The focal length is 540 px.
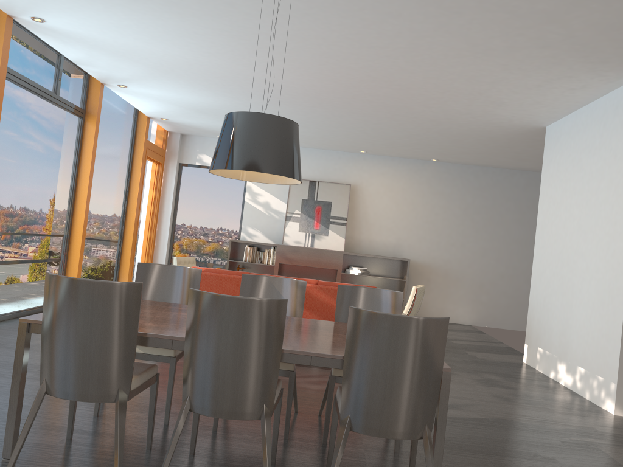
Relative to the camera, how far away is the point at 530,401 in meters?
5.06

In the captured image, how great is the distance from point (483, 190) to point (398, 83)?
5.29 meters

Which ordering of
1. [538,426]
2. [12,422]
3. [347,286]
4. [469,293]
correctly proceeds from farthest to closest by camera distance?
[469,293] > [538,426] > [347,286] > [12,422]

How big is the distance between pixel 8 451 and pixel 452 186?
9.32 meters

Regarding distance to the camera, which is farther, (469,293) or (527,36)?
(469,293)

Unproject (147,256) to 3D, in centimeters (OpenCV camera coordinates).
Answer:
(-319, 53, 1048)

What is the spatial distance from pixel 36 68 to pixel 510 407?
20.3 feet

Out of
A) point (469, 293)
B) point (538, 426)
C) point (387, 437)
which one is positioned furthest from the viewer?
point (469, 293)

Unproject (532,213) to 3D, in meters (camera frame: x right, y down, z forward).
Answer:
(4.36, -0.31, 10.64)

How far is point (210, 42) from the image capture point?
5430mm

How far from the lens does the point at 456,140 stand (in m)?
8.66

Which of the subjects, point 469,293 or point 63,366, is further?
point 469,293

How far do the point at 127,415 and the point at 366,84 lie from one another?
439 centimetres

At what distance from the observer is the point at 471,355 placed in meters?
7.19

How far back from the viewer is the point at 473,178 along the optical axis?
10.7 m

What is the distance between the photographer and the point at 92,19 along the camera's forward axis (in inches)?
203

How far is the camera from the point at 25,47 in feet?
19.6

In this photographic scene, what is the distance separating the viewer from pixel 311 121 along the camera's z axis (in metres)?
8.47

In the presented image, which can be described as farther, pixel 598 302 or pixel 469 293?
pixel 469 293

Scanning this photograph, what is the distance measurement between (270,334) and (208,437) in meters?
1.18

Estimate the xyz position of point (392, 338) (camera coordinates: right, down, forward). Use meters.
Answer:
(0.36, 0.49, 2.42)

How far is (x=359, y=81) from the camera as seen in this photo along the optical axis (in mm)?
6152

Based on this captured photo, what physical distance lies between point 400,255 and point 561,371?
4.92 m
